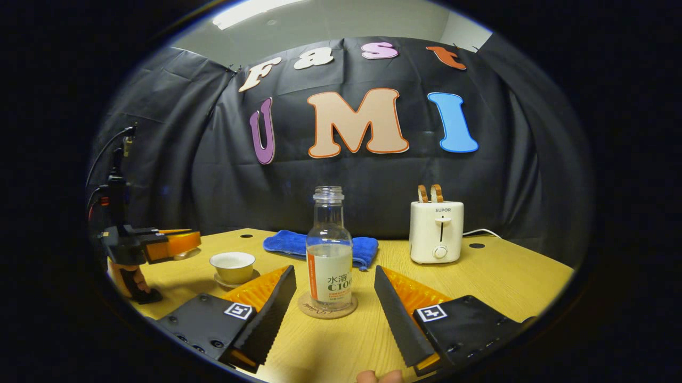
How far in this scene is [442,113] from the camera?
378mm

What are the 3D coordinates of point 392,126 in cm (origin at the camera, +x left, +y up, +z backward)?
(-16.6, 28.7, -44.7)

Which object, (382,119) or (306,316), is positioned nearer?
(306,316)

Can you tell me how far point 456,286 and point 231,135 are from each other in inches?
39.69

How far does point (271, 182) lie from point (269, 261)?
371 millimetres

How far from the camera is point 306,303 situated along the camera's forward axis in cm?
22.3

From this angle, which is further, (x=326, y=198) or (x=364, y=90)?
(x=364, y=90)

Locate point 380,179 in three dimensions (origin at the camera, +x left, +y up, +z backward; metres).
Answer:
(-0.125, 0.091, -0.506)

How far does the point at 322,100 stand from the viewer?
46.5 centimetres

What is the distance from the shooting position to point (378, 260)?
0.419 m

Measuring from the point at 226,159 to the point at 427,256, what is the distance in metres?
0.886

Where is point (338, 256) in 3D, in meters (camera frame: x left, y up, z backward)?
(0.004, -0.076, -0.198)

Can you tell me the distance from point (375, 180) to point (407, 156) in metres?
0.141

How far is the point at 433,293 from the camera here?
0.268ft

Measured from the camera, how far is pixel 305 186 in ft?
1.914

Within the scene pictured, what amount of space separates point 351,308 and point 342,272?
9.1cm

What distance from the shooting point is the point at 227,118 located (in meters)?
0.509

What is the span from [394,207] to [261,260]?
0.459 meters

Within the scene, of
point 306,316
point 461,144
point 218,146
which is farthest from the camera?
point 218,146

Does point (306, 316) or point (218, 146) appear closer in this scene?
point (306, 316)

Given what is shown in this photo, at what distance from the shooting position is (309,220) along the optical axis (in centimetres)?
62.4

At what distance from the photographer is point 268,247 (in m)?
0.469

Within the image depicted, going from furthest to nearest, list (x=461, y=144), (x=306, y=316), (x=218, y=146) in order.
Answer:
(x=218, y=146), (x=461, y=144), (x=306, y=316)
